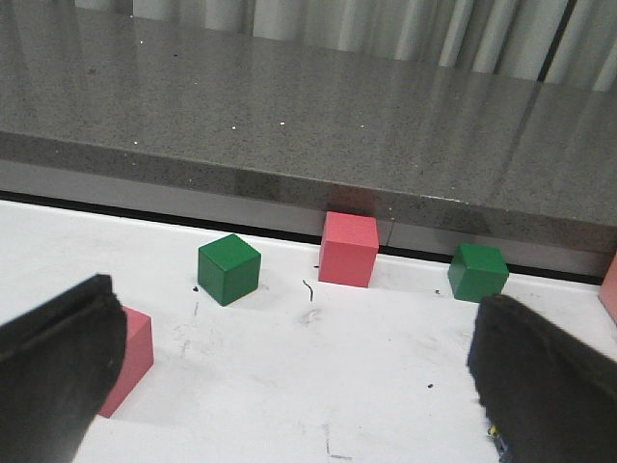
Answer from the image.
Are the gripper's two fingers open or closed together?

The gripper's fingers are open, with a wide gap between them.

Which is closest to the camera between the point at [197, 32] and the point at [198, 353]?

The point at [198, 353]

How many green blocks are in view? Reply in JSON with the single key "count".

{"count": 2}

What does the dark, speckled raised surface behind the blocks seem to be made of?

Stone, such as granite

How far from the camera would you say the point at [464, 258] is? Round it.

About 54 cm

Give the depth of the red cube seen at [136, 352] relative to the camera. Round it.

About 38 cm

